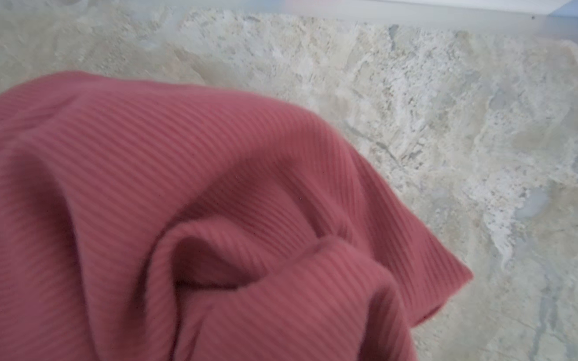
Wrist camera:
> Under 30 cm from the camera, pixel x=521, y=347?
yes
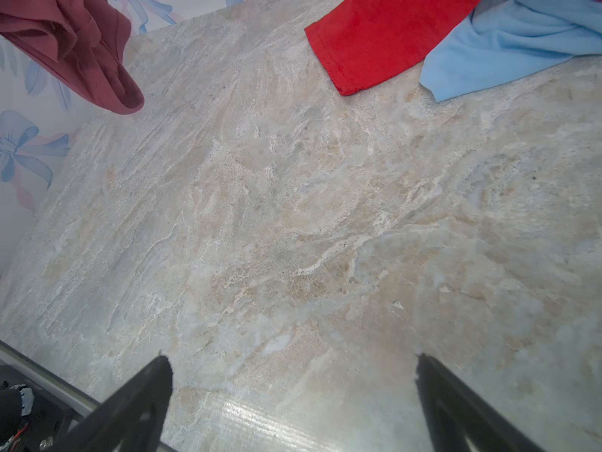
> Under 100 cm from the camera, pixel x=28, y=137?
yes
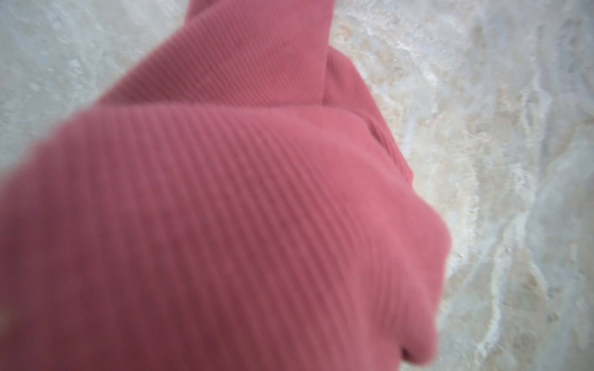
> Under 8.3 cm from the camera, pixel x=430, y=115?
no
